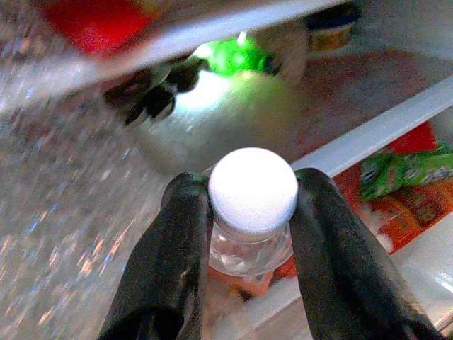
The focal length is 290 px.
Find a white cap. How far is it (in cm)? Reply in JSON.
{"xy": [252, 191], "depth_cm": 9.0}
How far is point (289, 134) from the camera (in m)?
0.351
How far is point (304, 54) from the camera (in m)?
0.451
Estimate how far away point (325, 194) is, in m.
0.081
